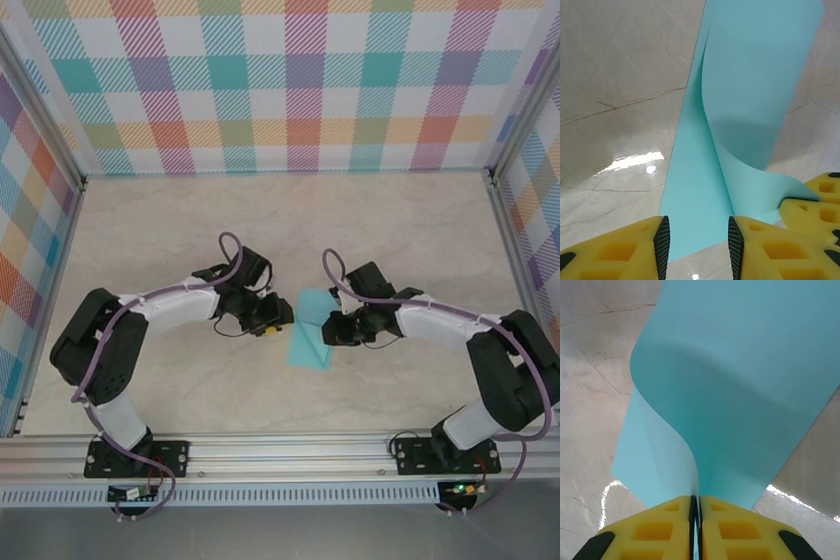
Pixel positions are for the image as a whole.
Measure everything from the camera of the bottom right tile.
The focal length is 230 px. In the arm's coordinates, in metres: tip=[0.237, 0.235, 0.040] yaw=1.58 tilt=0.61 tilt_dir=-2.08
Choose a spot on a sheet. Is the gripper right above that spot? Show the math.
Sheet: at (752, 385)
Where the gripper would land: (726, 478)
Gap right in the image ≈ 0.012 m
Gap up in the image ≈ 0.048 m
Image right, in the arm's axes = (cos(yaw), sin(yaw)) = (cos(1.58), sin(1.58)) = (-0.009, 1.000)
Image up, in the arm's axes = (-sin(yaw), cos(yaw)) = (-1.000, -0.009)
Move = gap right × image right + gap up × image up = 0.012 × (-0.009, 1.000) + 0.048 × (-1.000, -0.009) = (-0.048, 0.012) m
Goal = tip + move = (0.237, 0.235) + (-0.048, 0.012) = (0.189, 0.247) m
Length of the move = √((-0.048)² + 0.012²) = 0.049 m
Lined up (within 0.02 m)? 0.049 ≥ 0.02, so no
